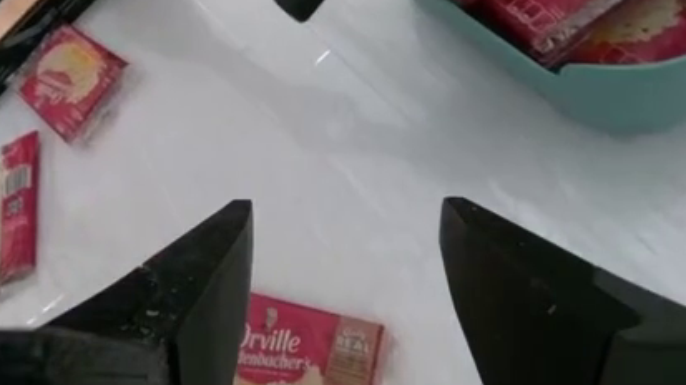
TCP advance needed to reach the popcorn bag seen at (304, 355) (inches): 7
TCP line-up move for the popcorn bag seen at (304, 355) (inches): left by 0, down by 8
